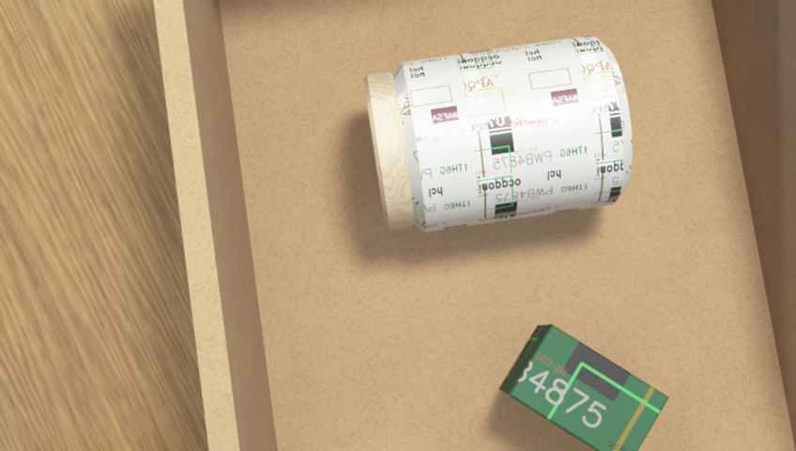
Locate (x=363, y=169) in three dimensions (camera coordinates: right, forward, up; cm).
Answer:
(-1.9, 55.1, 3.1)

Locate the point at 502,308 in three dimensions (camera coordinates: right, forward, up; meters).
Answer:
(0.057, 0.542, -0.045)

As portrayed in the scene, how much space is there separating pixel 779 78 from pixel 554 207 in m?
0.125

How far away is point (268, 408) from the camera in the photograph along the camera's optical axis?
0.524 meters

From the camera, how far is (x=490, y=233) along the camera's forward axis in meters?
0.547

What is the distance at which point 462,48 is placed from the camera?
558 mm

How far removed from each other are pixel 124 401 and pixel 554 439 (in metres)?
0.234

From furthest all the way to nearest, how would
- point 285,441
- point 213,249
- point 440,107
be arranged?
point 285,441 > point 440,107 > point 213,249

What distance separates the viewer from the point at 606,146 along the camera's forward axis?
18.46 inches

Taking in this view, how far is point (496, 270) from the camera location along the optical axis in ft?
1.787

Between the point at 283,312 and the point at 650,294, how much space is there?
201 millimetres

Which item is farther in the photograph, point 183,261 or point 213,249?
point 183,261

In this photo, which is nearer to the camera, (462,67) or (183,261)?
(462,67)

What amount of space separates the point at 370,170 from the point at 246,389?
0.492 feet

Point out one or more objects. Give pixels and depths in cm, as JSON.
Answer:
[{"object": "jar", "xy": [500, 134], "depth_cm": 46.6}]

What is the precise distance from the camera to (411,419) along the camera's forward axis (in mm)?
536

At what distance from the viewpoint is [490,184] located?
47.4 cm

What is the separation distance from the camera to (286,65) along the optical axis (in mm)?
558
